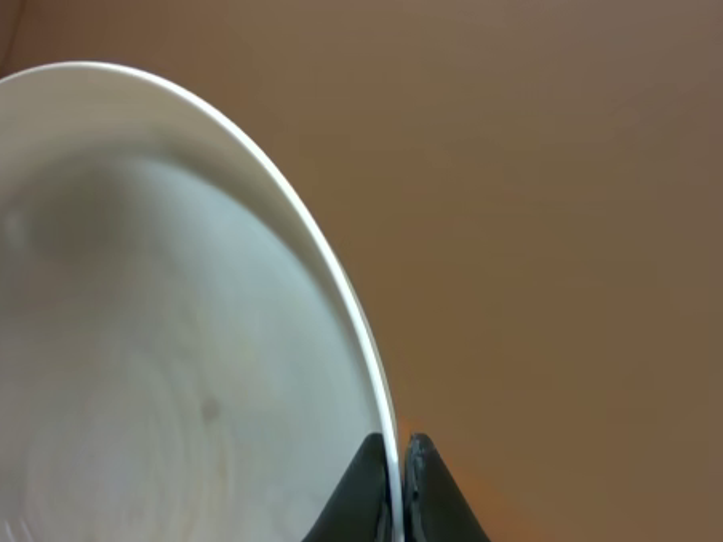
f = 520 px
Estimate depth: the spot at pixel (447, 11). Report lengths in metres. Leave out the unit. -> 0.436
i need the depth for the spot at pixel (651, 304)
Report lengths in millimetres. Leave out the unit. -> 426
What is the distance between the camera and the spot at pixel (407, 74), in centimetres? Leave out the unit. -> 46.3
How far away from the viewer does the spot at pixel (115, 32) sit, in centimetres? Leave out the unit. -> 57.9
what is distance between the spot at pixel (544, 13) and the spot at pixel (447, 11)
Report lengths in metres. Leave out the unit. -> 0.082
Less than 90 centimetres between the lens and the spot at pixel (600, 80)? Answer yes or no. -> yes
